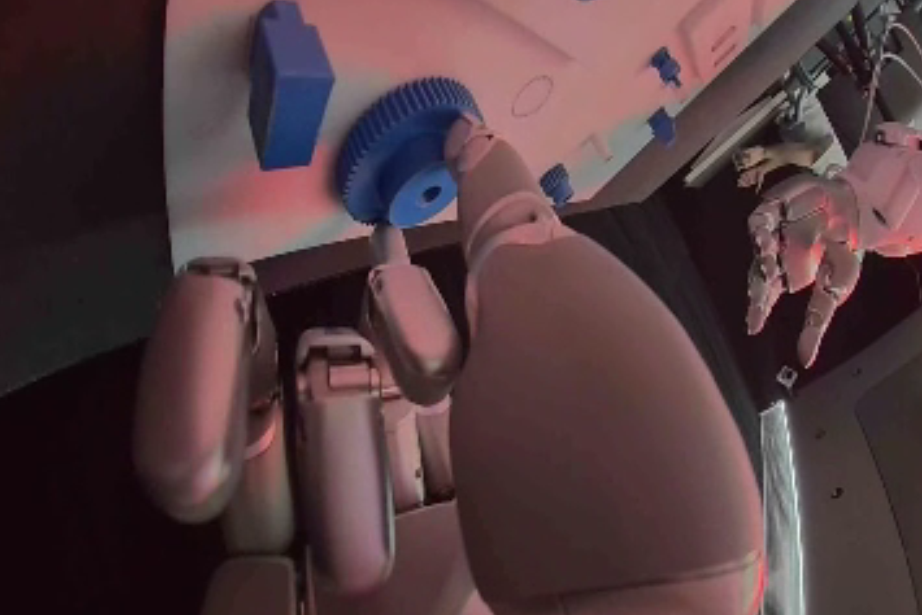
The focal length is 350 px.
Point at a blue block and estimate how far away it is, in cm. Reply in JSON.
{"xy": [292, 76], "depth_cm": 5.3}
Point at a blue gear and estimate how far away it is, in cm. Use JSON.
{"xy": [390, 167], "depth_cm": 11.7}
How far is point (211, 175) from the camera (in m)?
0.08
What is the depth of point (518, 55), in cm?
12.4
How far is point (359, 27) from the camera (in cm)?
7.8
